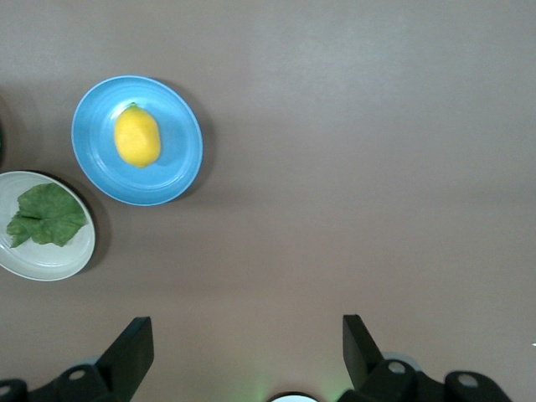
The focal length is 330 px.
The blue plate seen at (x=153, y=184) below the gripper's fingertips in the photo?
No.
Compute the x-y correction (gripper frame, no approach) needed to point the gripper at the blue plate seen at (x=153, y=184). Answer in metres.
You'd move 0.175 m left and 0.046 m up.
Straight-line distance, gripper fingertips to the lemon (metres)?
The lemon is 0.369 m away.
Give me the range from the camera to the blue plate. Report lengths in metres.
Depth: 0.526 m.
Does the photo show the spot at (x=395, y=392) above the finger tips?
No.
